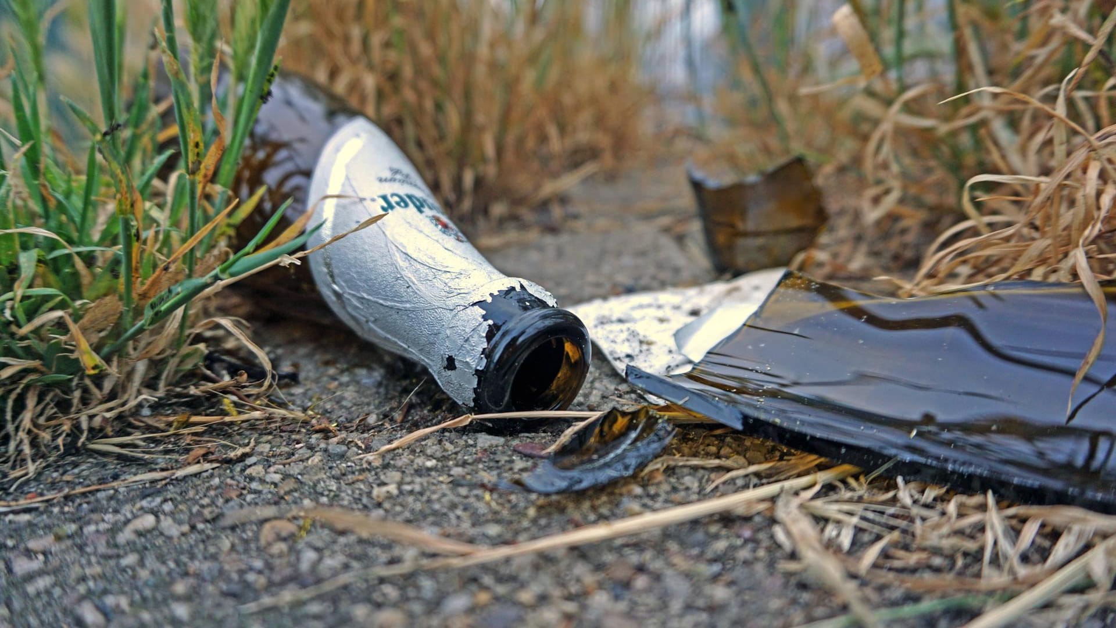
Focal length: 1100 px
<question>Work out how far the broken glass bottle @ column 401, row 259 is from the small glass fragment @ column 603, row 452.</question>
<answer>7 cm</answer>
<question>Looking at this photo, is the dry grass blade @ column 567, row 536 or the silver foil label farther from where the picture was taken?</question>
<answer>The silver foil label</answer>
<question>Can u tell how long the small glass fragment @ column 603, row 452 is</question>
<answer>3 cm</answer>
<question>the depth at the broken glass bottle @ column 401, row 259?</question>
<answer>25 cm</answer>
